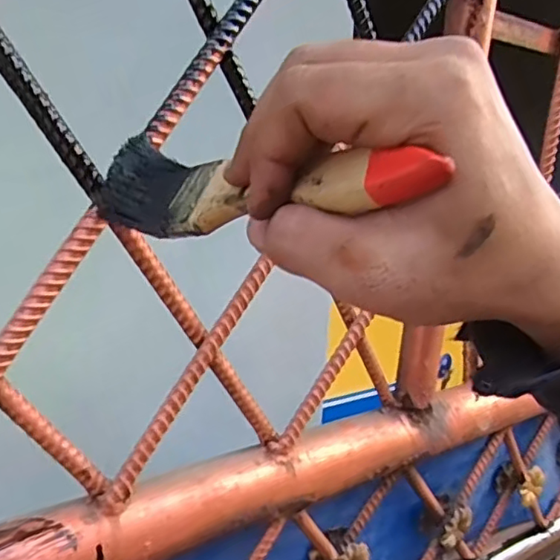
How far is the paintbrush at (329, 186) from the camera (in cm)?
21.8
